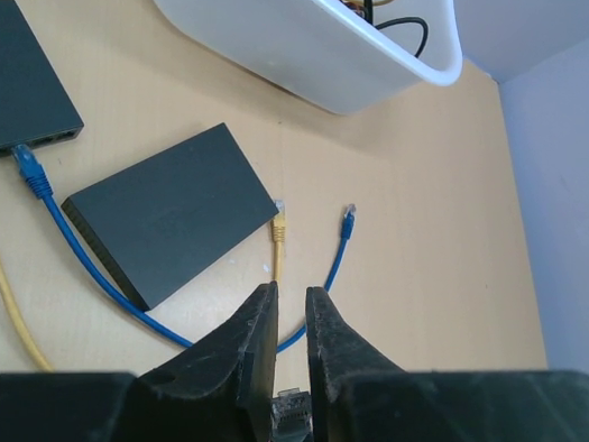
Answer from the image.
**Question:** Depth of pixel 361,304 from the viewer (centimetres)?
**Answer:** 49.7

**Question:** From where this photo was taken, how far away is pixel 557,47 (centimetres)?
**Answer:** 84.9

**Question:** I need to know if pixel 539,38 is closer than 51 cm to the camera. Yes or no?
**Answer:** No.

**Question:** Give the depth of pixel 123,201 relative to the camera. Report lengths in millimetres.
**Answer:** 330

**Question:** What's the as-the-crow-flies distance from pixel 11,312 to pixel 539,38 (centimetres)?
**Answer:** 93.1

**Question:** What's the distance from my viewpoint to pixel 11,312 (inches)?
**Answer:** 10.9

